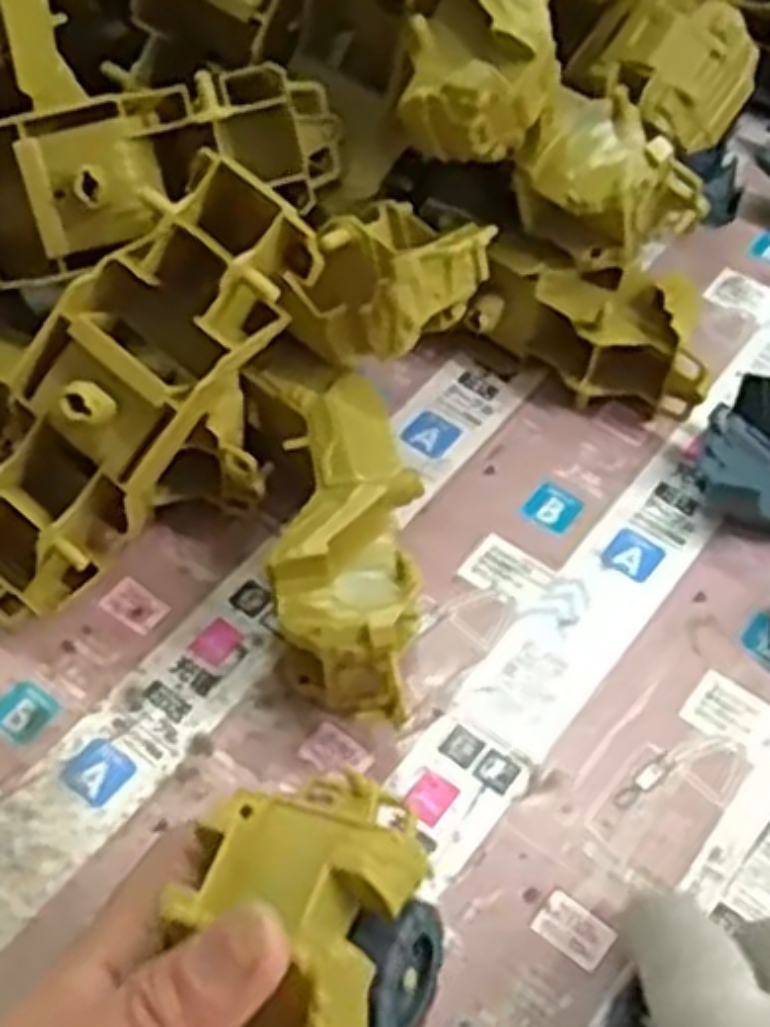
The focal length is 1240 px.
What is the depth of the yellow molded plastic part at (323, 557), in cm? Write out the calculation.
Opposite edges: (323, 361), (363, 715)
Real size ≈ 12.5 cm
Size in pixels = √((363 − 323)² + (715 − 361)²) = 356 px
Distance from the camera = focal length × real size ÷ size in pixels = 1240 × 12.5 ÷ 356 = 43.5 cm
